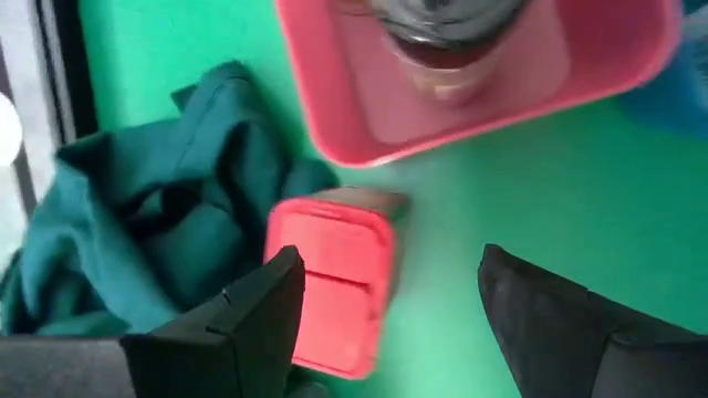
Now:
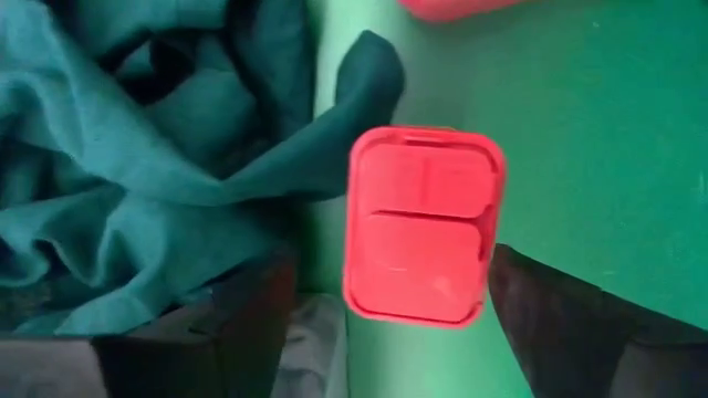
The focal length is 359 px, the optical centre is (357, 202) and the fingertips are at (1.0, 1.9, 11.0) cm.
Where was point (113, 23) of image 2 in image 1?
[133, 179]
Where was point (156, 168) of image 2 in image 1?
[151, 313]
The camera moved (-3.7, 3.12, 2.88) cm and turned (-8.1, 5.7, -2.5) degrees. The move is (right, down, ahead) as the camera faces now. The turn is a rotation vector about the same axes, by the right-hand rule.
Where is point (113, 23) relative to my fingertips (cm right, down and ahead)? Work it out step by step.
Same point in image 1: (133, 179)
Lens distortion: small
With the camera's turn undone = (133, 179) rotated by (8.1, -5.7, 2.5) degrees = (77, 112)
Parallax in y = 112 − 23 = 89 px
Pixels from centre = 112 − 202 = -90 px
Depth = (focal length × move down − pixels from centre × move ahead) ÷ parallax = (359 × 3.12 − (-90) × 2.88) ÷ 89 = (1120.08 − (-259.2)) ÷ 89 = 1379.28 ÷ 89 = 15.5 cm
Right of the camera ≈ -10.7 cm
Down from the camera ≈ -7.8 cm
Offset = (right, down, depth) − fingertips = (-10.7, -7.8, 15.5) − (1.0, 1.9, 11.0) = (-11.7, -9.7, 4.5) cm
Would closing now pinch that exact spot? no
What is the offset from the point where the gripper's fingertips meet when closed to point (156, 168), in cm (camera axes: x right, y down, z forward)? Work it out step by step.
Same point in image 1: (151, 313)
Lens distortion: small
With the camera's turn undone = (151, 313) rotated by (8.1, -5.7, 2.5) degrees = (104, 255)
Parallax in y = 255 − 168 = 87 px
Pixels from centre = 255 − 202 = 53 px
Depth = (focal length × move down − pixels from centre × move ahead) ÷ parallax = (359 × 3.12 − 53 × 2.88) ÷ 87 = (1120.08 − 152.64) ÷ 87 = 967.44 ÷ 87 = 11.1 cm
Right of the camera = (x − centre x) × depth ÷ focal length = (156 − 357) × 11.1 ÷ 359 = -6.2 cm
Down from the camera = (y − centre y) × depth ÷ focal length = (168 − 202) × 11.1 ÷ 359 = -1.1 cm
Offset = (right, down, depth) − fingertips = (-6.2, -1.1, 11.1) − (1.0, 1.9, 11.0) = (-7.2, -3.0, 0.1) cm
Would closing now pinch that exact spot? no
